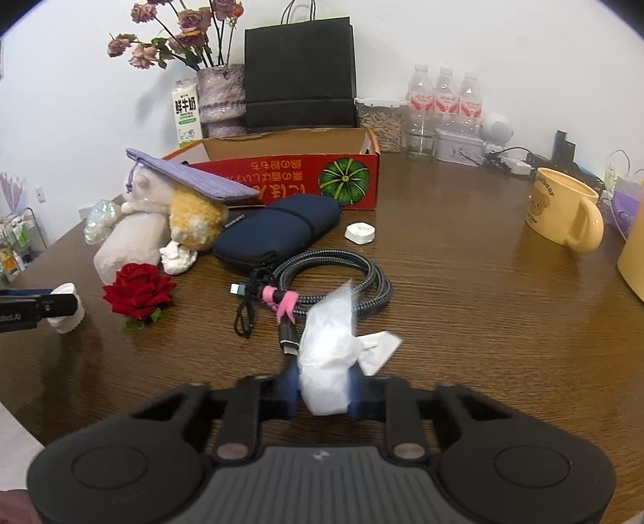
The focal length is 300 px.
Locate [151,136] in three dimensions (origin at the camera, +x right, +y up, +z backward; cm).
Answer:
(-57.2, 44.2, -84.3)

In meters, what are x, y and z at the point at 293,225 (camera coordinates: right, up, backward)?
(-0.025, 0.033, -0.269)

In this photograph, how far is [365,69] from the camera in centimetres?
64.7

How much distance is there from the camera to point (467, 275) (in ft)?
0.815

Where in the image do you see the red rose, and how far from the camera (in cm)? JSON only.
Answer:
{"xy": [138, 293], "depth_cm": 20.3}

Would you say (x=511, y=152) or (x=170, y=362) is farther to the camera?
(x=511, y=152)

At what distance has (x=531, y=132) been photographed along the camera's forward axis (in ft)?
2.020

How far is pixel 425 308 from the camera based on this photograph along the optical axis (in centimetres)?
21.4

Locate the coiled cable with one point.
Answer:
(334, 279)

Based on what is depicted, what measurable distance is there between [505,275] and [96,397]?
1.156 ft

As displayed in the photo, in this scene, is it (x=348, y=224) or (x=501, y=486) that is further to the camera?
(x=348, y=224)

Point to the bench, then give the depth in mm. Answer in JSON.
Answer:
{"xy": [484, 303], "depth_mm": 216}

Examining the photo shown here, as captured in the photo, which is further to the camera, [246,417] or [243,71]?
[243,71]

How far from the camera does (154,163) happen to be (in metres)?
0.262

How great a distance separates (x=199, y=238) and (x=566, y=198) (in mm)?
413

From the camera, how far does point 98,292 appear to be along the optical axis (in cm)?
24.8

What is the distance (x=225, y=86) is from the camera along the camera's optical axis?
2.035 feet

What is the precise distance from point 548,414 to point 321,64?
0.703 metres

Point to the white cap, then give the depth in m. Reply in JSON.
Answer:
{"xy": [68, 324], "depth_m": 0.198}

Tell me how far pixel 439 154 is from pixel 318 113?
285 mm

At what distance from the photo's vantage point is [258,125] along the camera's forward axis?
66.8cm

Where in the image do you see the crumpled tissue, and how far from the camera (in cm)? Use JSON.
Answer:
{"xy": [328, 356], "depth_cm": 12.0}
